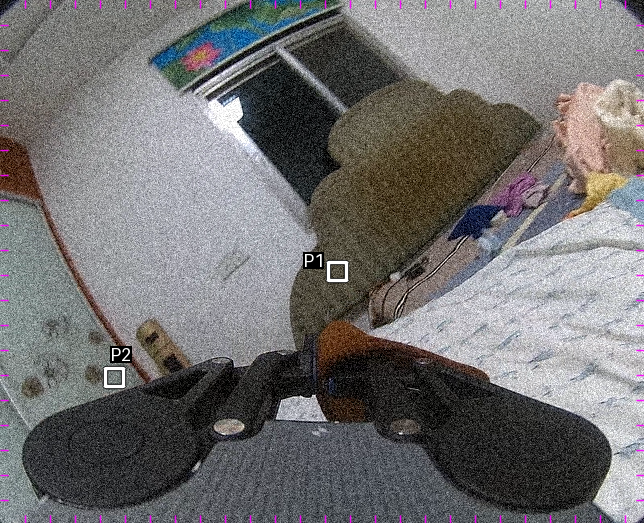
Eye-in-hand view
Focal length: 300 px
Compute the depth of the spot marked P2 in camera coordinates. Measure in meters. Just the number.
1.09
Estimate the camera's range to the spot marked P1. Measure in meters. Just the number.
1.37
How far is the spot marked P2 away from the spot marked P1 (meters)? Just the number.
1.18
